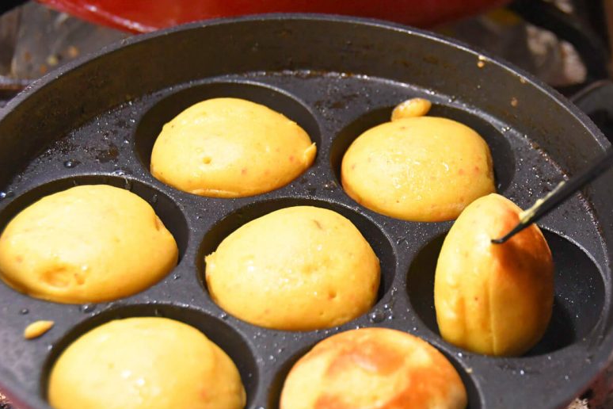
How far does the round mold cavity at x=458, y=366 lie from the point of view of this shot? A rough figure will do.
~28 centimetres.
